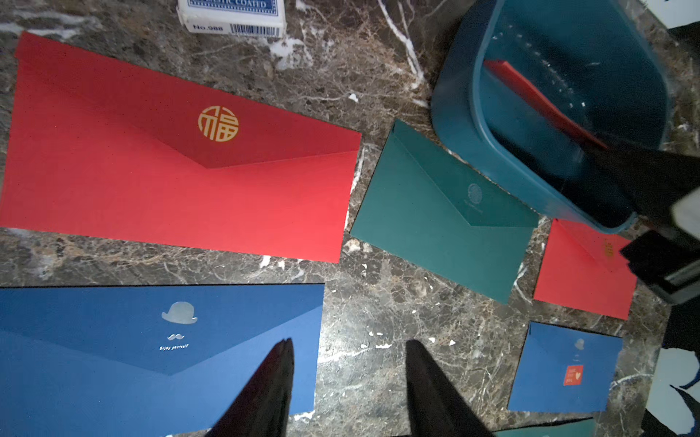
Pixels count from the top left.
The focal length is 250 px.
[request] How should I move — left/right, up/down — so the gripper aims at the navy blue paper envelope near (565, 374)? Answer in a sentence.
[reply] In the wrist camera view, aligning the jaws with the navy blue paper envelope near (565, 374) takes a move of 307 mm right and 252 mm down.
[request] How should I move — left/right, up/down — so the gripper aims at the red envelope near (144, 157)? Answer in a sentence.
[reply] In the wrist camera view, aligning the jaws with the red envelope near (144, 157) takes a move of 138 mm left and 43 mm up.
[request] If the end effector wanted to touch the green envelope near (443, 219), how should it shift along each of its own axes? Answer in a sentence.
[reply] The fingertips will meet the green envelope near (443, 219) after a gripper-frame move of 103 mm right, 33 mm down and 161 mm forward.
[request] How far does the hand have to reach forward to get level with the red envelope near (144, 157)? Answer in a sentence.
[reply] For the fingertips to be even with the red envelope near (144, 157), the arm must advance 105 mm.
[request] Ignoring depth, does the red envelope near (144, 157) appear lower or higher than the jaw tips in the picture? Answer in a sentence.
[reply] In the picture, the red envelope near (144, 157) appears higher than the jaw tips.
